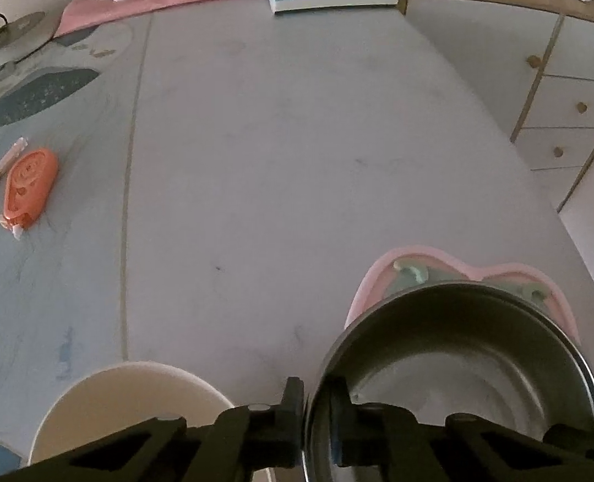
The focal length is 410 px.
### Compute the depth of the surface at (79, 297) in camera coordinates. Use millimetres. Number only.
244

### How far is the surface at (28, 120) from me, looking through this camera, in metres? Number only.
0.373

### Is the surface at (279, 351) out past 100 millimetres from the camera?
Yep

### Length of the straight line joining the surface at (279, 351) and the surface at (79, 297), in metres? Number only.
0.139

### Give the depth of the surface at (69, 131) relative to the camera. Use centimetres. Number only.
35.0

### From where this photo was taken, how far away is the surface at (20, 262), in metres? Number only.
0.264

